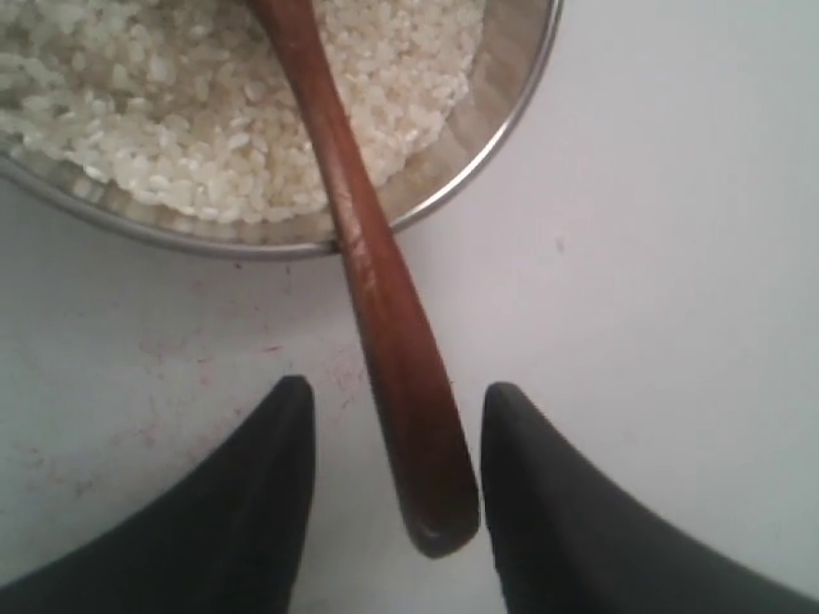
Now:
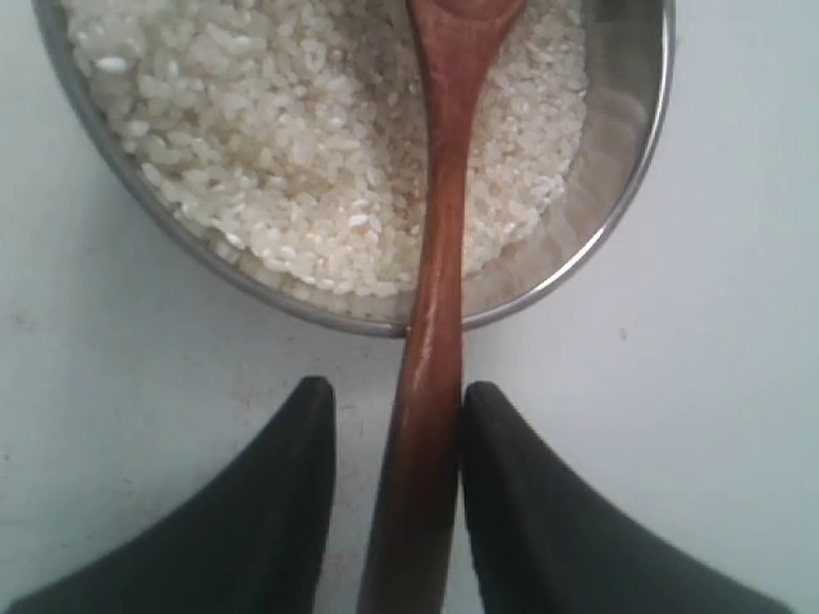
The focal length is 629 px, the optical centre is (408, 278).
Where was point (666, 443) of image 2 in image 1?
[611, 348]
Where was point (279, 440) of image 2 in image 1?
on the gripper
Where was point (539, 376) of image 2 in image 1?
[474, 296]
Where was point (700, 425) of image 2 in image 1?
[644, 326]
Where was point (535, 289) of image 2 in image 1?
[438, 195]
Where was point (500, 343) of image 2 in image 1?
[430, 266]
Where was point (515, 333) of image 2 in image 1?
[444, 254]
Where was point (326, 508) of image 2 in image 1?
on the gripper
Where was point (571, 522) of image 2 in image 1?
on the gripper
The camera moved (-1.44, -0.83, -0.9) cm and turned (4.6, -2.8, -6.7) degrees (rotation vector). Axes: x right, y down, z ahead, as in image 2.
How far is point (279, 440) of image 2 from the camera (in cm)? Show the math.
Same point in image 1: it moves with the camera, so can't triangulate
Depth ≈ 9.3 cm
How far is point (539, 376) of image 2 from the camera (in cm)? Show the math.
Same point in image 1: (474, 296)
Lens distortion: small
Without the rotation = (474, 296) rotated by (-4.6, 2.8, 6.7) degrees = (500, 356)
Disparity in x = 500 − 539 = -39 px
Pixels from centre = 500 − 408 = 92 px
Depth = (focal length × move right − pixels from centre × move ahead) ÷ disparity = (629 × (-1.44) − 92 × (-0.9)) ÷ (-39) = (-905.76 − (-82.8)) ÷ (-39) = -822.96 ÷ (-39) = 21.1 cm
